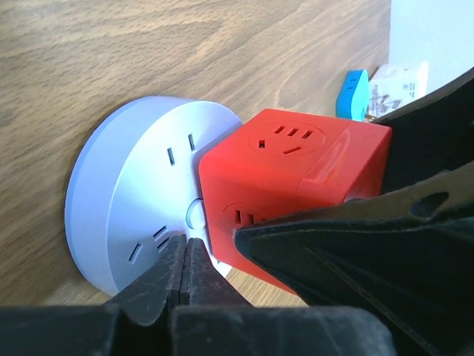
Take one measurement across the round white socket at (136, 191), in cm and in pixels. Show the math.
Real size ≈ 5.7 cm
Opposite edges: (71, 175), (202, 209)
Size in pixels = √((202 - 71)² + (209 - 175)²) = 135 px
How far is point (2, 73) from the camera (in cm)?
11.4
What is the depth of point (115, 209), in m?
0.121
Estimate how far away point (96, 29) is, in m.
0.138
